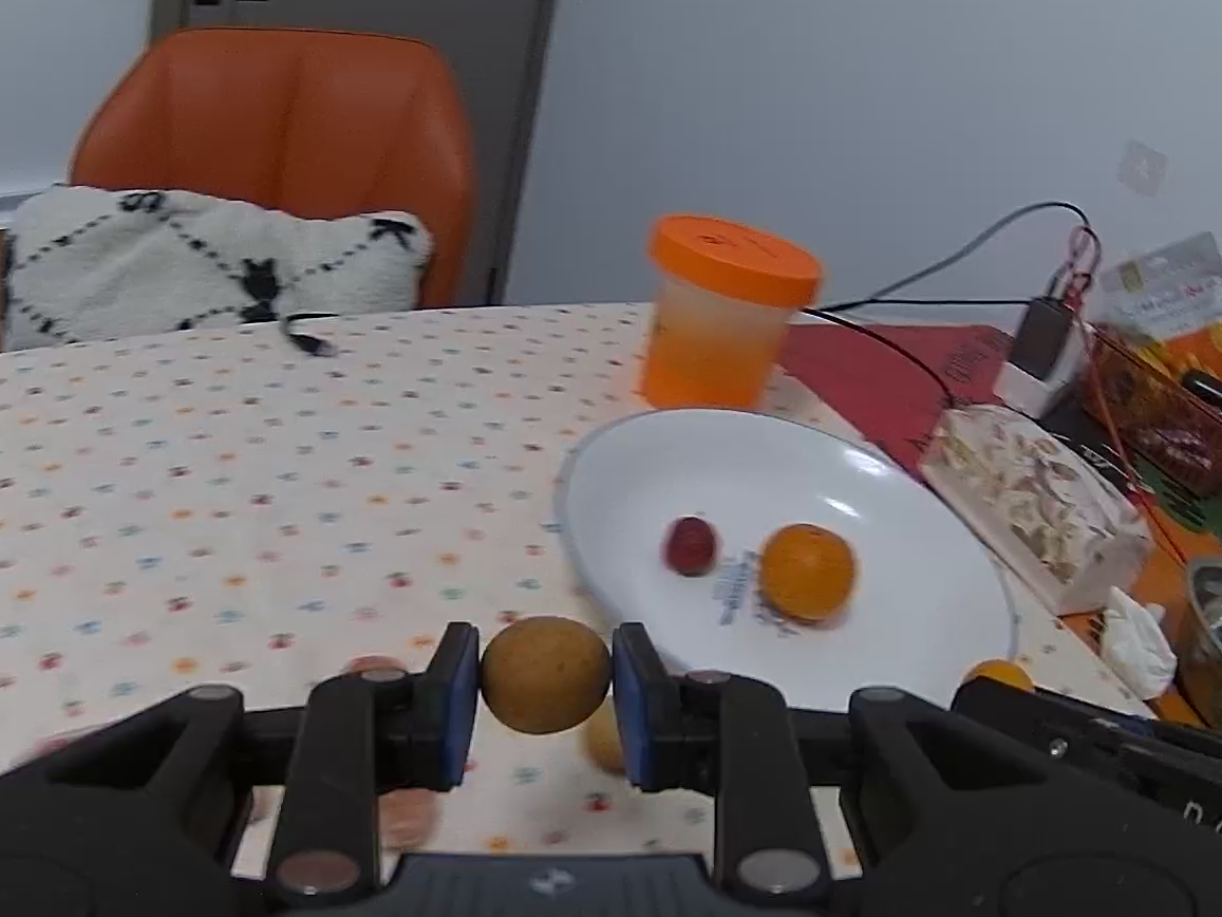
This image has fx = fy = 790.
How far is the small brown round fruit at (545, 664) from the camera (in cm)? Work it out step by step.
Real span: about 2.2 cm
Edges: (545, 616), (545, 734)
Span in the image = 734 - 616 = 118 px
Depth = focal length * real span / span in the image = 790 * 2.2 / 118 = 14.7 cm
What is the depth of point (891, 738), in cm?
8.4
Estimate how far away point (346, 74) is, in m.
0.799
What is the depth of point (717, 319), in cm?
41.7
